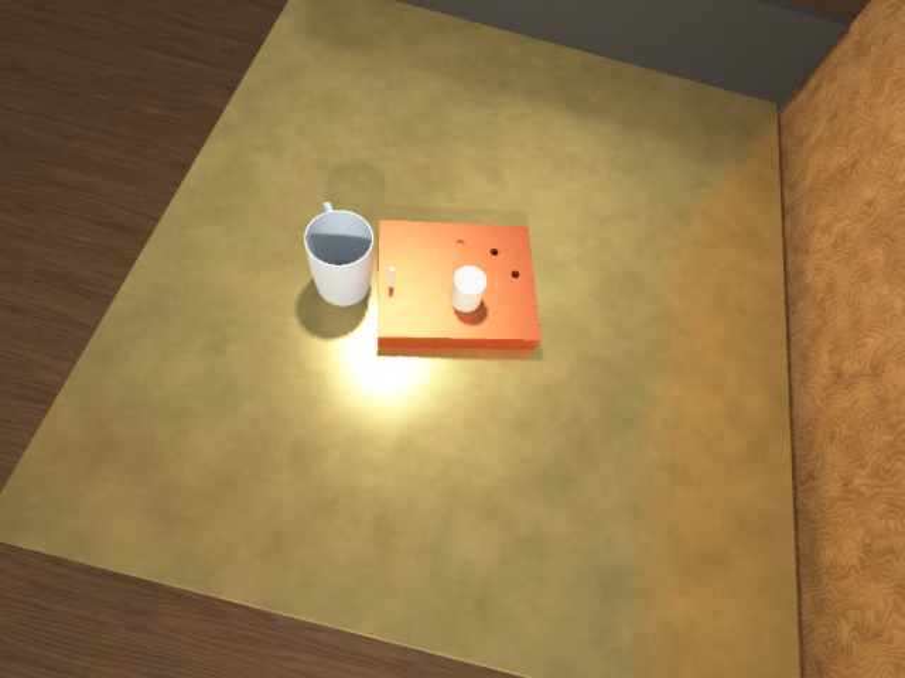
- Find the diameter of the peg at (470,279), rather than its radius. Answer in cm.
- 4.1 centimeters
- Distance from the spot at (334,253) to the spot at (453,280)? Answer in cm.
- 16.6 centimeters
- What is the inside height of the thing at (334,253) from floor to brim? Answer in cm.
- 10.4 centimeters
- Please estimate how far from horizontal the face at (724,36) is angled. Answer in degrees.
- 90 deg
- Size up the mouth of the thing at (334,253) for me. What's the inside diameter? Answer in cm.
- 7.8 centimeters
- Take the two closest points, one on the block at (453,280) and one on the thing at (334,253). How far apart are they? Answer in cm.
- 0.8 centimeters
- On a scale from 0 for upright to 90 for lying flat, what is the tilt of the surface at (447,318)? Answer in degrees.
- 90 deg
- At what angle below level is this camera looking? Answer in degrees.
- 64 deg
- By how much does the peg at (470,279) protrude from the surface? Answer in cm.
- 4.6 centimeters
